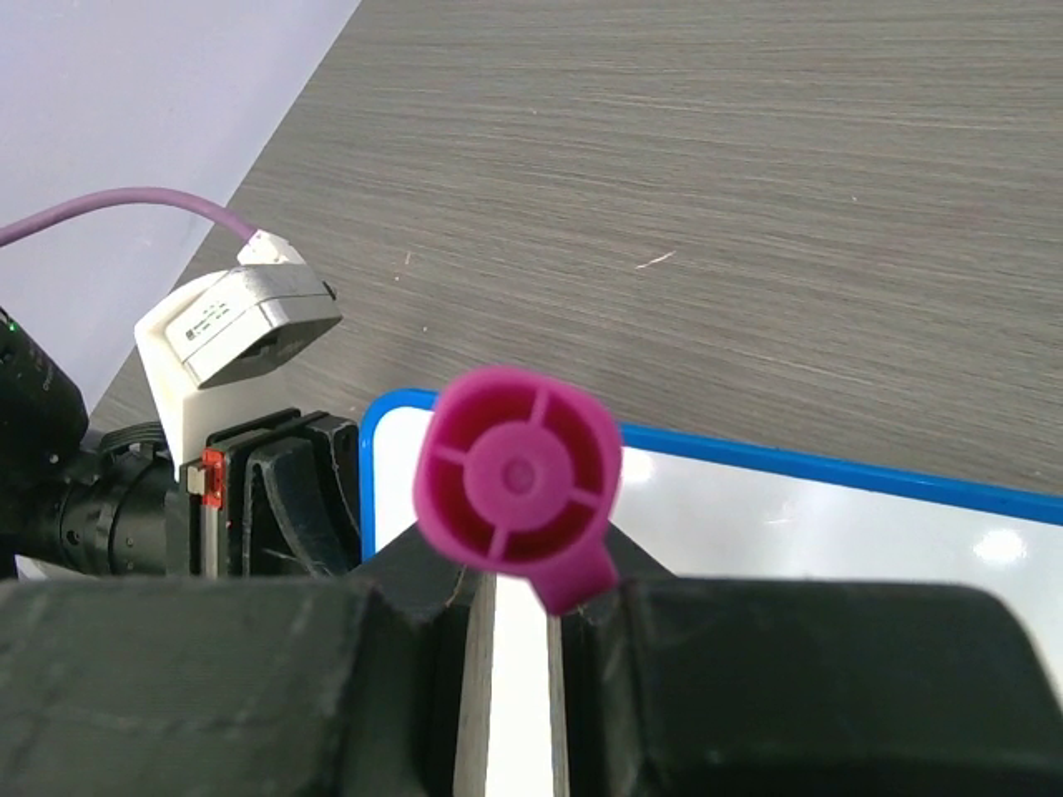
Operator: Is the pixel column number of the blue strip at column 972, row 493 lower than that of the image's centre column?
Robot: No.
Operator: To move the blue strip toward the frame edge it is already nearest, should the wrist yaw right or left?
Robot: Left.
